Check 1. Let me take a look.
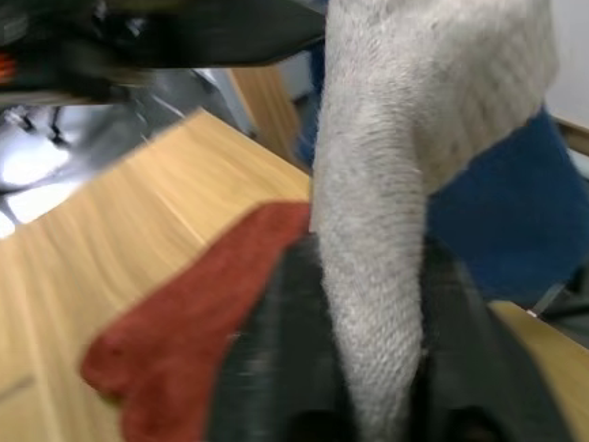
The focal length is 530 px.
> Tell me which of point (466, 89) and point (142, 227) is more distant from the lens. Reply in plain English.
I think point (142, 227).
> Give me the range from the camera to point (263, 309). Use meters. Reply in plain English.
Point (263, 309) sits about 0.066 m away.
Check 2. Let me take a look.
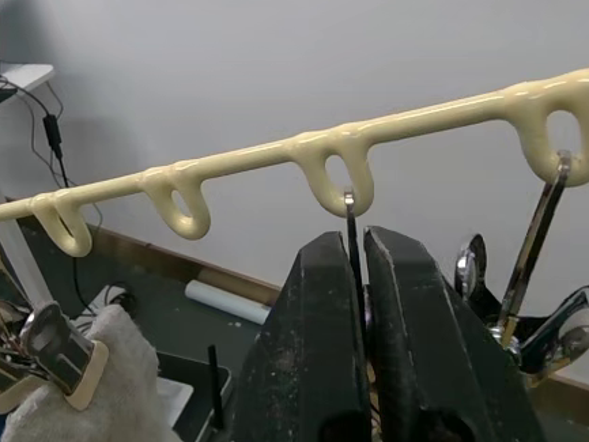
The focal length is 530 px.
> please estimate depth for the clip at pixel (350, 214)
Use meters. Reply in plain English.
It's 0.108 m away.
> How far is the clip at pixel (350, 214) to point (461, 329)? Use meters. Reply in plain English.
I get 0.043 m.
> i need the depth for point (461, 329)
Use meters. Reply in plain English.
Around 0.070 m.
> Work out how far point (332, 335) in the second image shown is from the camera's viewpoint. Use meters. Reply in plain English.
Roughly 0.069 m.
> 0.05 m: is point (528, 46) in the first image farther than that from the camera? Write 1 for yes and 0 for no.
1
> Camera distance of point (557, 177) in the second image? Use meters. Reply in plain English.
Somewhere near 0.104 m.
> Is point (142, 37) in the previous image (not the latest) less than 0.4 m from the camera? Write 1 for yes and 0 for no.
1
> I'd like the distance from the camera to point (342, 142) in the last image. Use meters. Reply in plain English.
I'd say 0.107 m.
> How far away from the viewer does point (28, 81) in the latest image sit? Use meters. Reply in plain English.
Approximately 0.981 m.
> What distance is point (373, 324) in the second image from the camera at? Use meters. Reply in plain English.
Its depth is about 0.081 m.
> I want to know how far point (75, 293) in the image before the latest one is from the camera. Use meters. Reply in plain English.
Approximately 0.417 m.
